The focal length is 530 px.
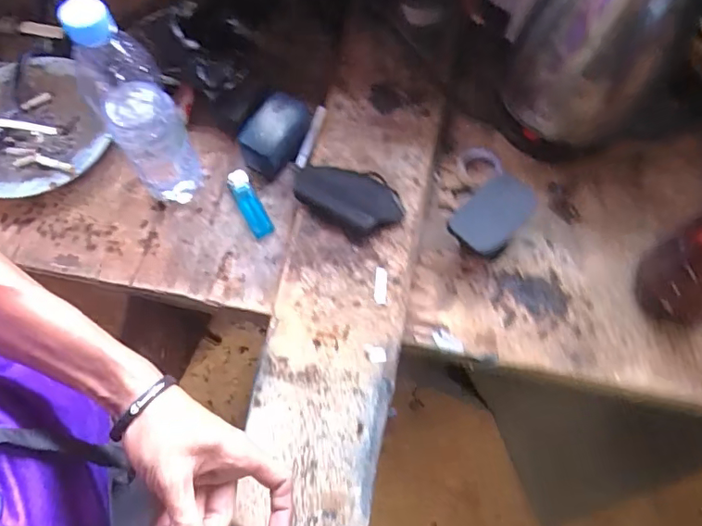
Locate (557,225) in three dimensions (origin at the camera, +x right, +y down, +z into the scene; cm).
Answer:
(22.0, -4.0, 57.3)

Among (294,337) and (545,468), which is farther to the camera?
(545,468)

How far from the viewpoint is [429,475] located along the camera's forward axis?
1.231 metres

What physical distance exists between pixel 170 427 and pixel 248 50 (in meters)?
0.414

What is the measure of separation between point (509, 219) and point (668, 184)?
214mm

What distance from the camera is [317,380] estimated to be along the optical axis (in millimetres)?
491

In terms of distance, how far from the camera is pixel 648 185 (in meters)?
0.590

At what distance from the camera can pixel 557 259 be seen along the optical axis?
0.552 metres

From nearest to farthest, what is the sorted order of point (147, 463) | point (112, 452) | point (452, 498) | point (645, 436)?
1. point (147, 463)
2. point (112, 452)
3. point (645, 436)
4. point (452, 498)

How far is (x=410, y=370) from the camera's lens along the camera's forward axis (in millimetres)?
1278

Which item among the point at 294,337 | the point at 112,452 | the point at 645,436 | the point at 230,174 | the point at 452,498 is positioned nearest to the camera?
the point at 112,452

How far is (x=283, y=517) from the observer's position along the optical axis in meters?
0.389

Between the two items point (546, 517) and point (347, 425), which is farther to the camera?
point (546, 517)

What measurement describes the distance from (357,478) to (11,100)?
570 mm

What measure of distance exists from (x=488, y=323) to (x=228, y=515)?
296 millimetres

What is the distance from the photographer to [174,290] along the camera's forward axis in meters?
0.535

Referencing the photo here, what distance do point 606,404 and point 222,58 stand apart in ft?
3.267

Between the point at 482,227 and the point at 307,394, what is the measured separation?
22.7 cm

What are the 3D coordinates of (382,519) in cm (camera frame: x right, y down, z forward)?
(7.1, 58.1, 122.5)

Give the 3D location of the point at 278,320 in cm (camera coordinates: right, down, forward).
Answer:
(-7.0, 5.6, 50.8)

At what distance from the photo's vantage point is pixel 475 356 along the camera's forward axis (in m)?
0.518

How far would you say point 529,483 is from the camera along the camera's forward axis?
1.162 meters

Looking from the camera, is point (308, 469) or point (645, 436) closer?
point (308, 469)
